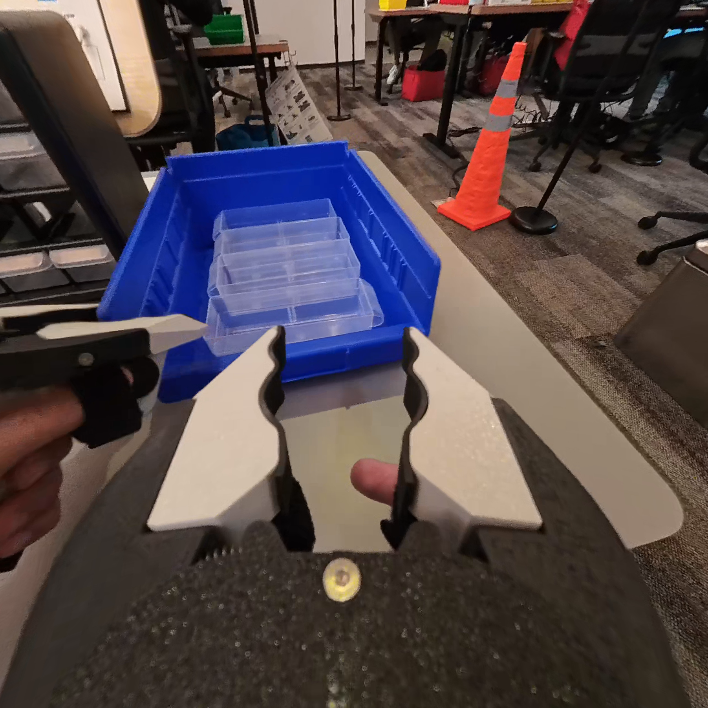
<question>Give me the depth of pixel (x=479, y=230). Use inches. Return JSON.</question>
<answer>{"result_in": 69}</answer>
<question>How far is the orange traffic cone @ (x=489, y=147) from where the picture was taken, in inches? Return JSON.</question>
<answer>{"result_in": 61}</answer>
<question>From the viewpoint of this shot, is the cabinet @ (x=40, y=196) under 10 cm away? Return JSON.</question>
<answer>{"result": false}</answer>
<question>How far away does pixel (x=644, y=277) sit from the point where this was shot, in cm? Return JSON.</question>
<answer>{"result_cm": 144}</answer>
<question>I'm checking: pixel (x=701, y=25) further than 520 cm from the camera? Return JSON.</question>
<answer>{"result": false}</answer>
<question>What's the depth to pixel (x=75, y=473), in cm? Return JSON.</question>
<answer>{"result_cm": 22}</answer>
